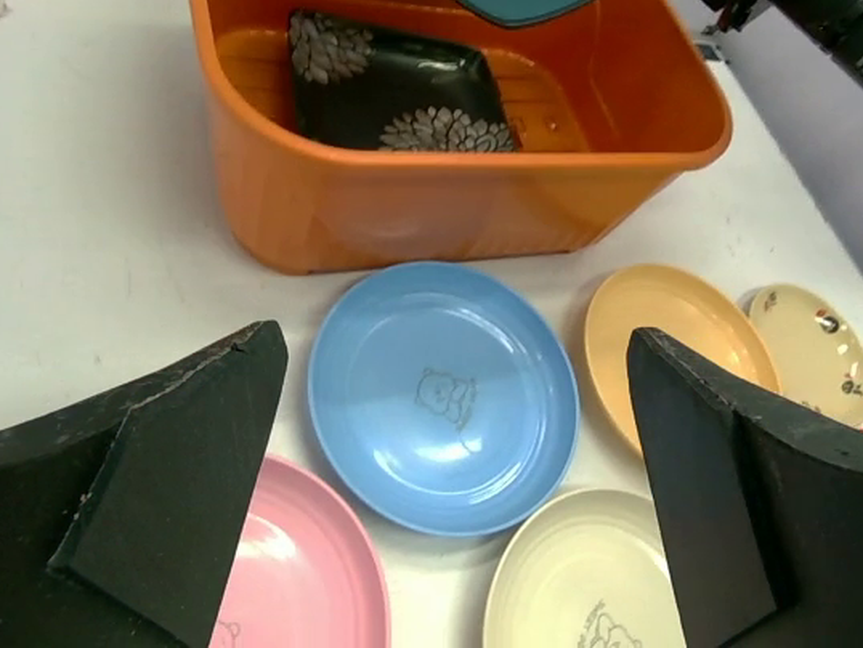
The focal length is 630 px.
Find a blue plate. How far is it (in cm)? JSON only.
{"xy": [446, 411], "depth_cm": 45.2}
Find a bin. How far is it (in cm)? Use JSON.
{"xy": [613, 101], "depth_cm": 59.8}
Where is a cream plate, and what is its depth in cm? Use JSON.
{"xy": [817, 352], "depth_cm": 63.2}
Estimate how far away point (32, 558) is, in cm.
6.8
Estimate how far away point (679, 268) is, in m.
0.583
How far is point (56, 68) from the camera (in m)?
0.478
